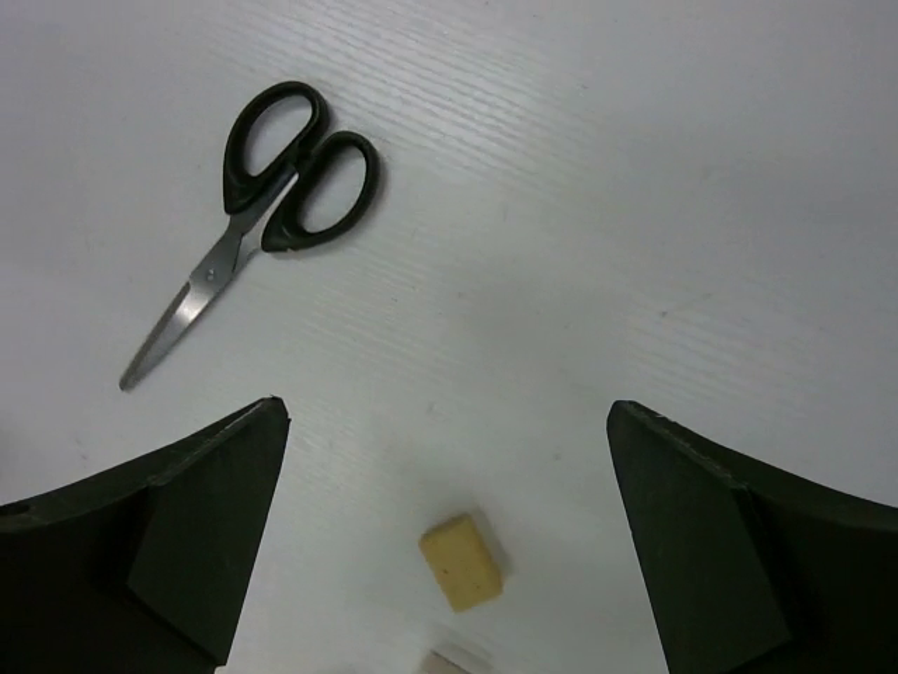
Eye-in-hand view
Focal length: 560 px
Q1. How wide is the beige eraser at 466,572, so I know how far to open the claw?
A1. 24 millimeters or so.

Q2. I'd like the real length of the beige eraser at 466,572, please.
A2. Maybe 34 millimeters.

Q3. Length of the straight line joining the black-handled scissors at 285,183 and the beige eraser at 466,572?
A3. Around 171 millimeters.

